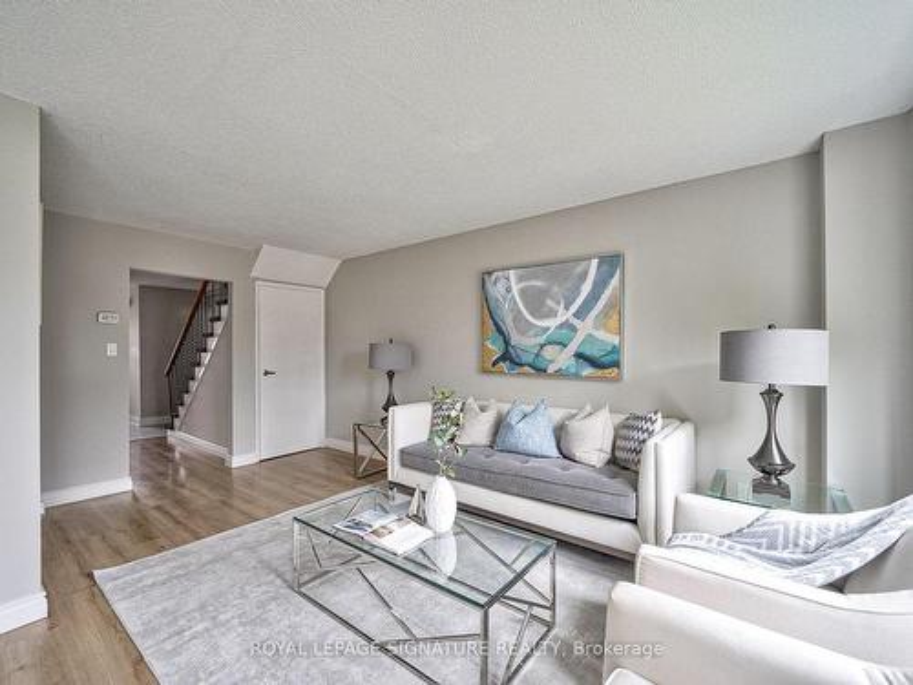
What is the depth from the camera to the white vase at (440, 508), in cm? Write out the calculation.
Edge pixels: (440, 475), (440, 534)
Real size parallel to the image plane ≈ 28.1 cm
Size in pixels = 534 - 475 = 59 px
Focal length ≈ 400 px
Distance from the camera = focal length * real size / size in pixels = 400 * 28.1 / 59 = 190.5 cm
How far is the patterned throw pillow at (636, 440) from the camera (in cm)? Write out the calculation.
Edge pixels: (657, 410), (624, 468)
Real size parallel to the image plane ≈ 41.7 cm
Size in pixels = sqrt((657 - 624)^2 + (468 - 410)^2) = 67 px
Distance from the camera = focal length * real size / size in pixels = 400 * 41.7 / 67 = 249.0 cm
